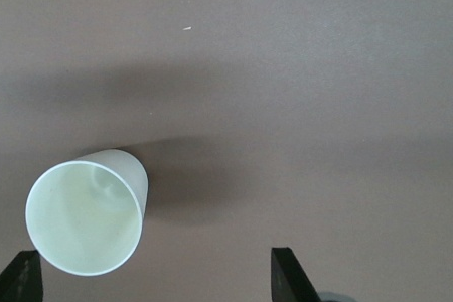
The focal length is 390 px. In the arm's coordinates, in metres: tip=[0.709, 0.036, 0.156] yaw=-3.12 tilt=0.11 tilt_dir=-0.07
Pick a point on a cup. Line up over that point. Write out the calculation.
Cup: at (84, 217)
Going straight down, the gripper lands at: (187, 165)
Offset right in the image: about -0.076 m
Offset up in the image: about -0.032 m
Image right, in the arm's axes = (cos(yaw), sin(yaw)) = (cos(-3.12), sin(-3.12)) = (-1.000, -0.022)
Image up, in the arm's axes = (-sin(yaw), cos(yaw)) = (0.022, -1.000)
Move = offset right * image right + offset up * image up = -0.076 * (-1.000, -0.022) + (-0.032) * (0.022, -1.000) = (0.075, 0.034) m
Goal = tip + move = (0.709, 0.036) + (0.075, 0.034) = (0.784, 0.070) m
Length of the move = sqrt(0.075^2 + 0.034^2) = 0.082 m
Lined up to begin with (within 0.02 m)? 0.082 >= 0.02, so no
